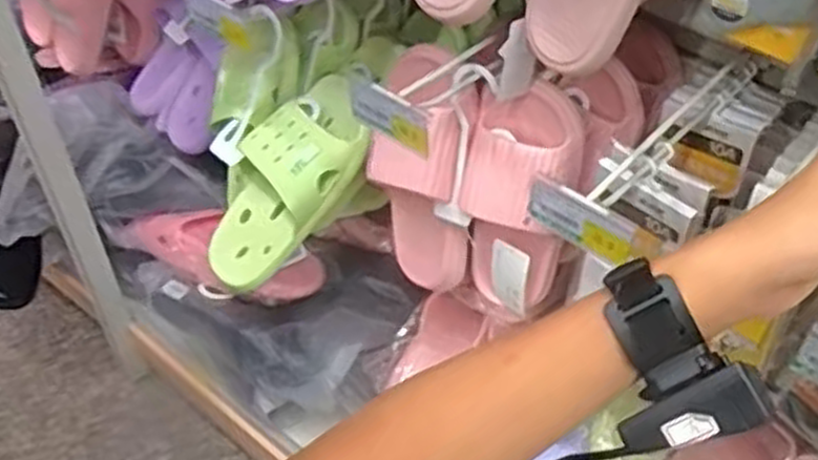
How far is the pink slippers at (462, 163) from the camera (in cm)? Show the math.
Opposite edges: (546, 81), (484, 299)
Real size ~ 21.6 cm
Size in pixels = sqrt((546 - 484)**2 + (299 - 81)**2) = 227 px
Focal length ~ 820 px
Distance = focal length * real size / size in pixels = 820 * 21.6 / 227 = 78.0 cm
